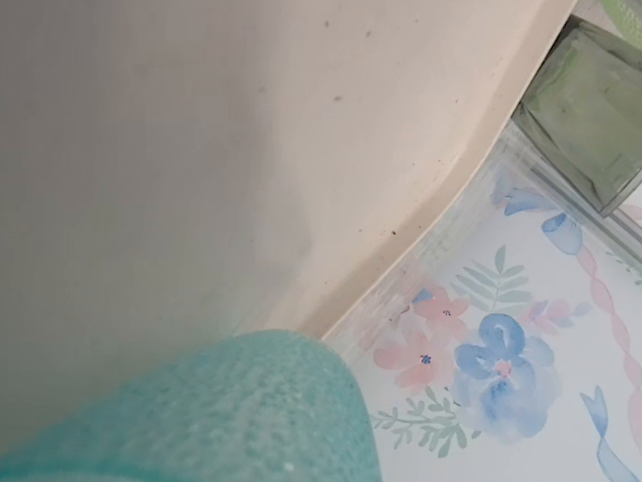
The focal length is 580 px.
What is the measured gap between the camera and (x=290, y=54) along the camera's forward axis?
0.336 feet

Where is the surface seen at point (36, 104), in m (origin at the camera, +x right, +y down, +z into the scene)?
(-0.031, -0.014, 0.069)

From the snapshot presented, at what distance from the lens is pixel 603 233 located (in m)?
0.80

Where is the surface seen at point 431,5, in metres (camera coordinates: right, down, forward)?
(0.028, -0.054, 0.143)

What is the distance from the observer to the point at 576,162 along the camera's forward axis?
316 millimetres

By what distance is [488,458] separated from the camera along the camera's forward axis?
0.64 metres

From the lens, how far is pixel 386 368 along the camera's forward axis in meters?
0.67

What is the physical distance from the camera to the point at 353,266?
0.26m

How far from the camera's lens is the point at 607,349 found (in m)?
0.72

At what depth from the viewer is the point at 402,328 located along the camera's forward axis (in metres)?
0.70

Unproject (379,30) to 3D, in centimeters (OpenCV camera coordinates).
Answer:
(1.3, -4.2, 12.7)

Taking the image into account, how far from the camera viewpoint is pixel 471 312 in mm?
720
